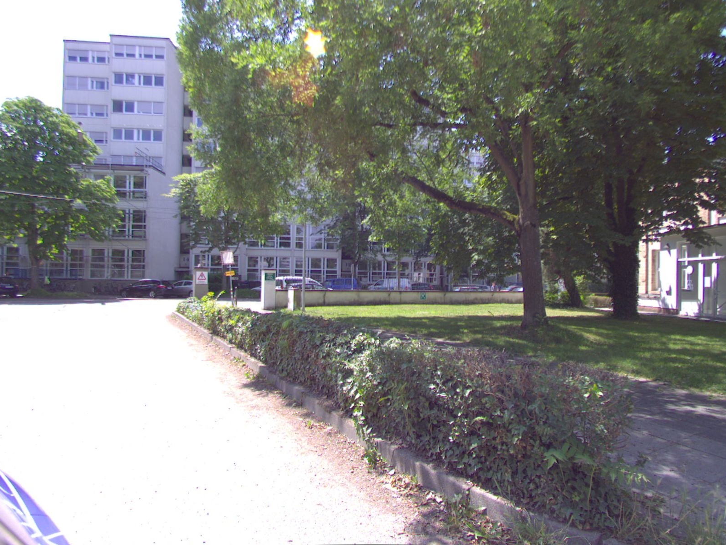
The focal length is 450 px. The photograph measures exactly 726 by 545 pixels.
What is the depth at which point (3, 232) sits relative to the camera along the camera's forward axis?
34724 millimetres

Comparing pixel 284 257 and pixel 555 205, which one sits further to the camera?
pixel 284 257

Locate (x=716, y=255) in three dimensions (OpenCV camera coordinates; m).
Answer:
(16.53, -0.80, 20.69)

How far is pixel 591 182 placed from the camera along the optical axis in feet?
47.5

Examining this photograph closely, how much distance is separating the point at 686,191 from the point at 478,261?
611cm

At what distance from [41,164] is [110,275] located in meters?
14.4

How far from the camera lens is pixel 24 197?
101 feet

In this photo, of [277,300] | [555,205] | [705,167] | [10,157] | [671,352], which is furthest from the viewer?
[10,157]

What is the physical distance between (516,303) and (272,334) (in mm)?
25045

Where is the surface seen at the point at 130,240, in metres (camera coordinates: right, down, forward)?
(-22.04, -2.98, 43.68)

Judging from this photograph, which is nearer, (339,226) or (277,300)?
(277,300)

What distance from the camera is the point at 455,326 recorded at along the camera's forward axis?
40.7 feet

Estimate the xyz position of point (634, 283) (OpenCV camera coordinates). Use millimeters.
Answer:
(9457, 359, 15525)

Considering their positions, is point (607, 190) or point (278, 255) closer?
point (607, 190)

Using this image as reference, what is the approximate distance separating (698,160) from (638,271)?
4.03 metres

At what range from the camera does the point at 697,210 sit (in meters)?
12.8

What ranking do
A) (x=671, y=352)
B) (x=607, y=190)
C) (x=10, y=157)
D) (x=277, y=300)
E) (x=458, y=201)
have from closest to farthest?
(x=671, y=352), (x=458, y=201), (x=607, y=190), (x=277, y=300), (x=10, y=157)

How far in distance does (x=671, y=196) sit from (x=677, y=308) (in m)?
9.86

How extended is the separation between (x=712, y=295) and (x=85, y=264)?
48121 mm

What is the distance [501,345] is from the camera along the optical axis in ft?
28.1

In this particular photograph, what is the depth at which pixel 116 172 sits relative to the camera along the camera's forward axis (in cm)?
4343

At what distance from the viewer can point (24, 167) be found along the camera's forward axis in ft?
101

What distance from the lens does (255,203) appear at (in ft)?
30.9
